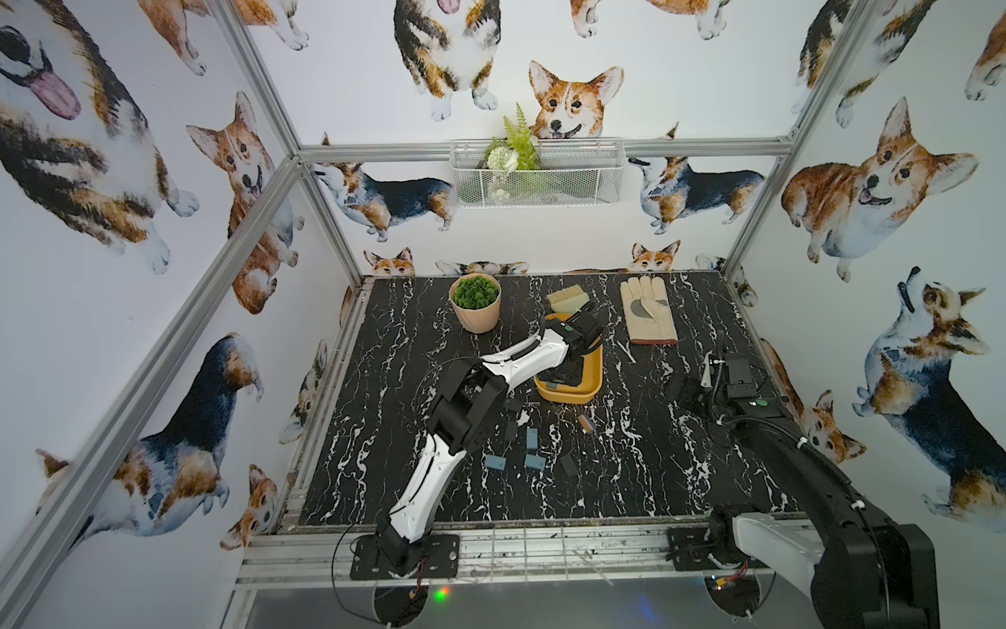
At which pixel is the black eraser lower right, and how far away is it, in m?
(567, 464), 0.864 m
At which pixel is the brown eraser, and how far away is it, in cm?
(584, 422), 92.4 cm
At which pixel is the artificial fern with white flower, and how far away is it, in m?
(519, 150), 0.834 m
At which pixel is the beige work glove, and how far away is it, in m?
(646, 299), 1.160 m
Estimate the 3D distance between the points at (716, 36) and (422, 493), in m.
1.023
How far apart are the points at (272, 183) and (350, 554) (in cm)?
77.4
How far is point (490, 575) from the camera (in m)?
0.735
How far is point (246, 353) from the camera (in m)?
0.766
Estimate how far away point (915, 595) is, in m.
0.402
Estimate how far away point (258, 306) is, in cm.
80.3
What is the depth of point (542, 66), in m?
0.832
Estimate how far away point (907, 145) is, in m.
0.700
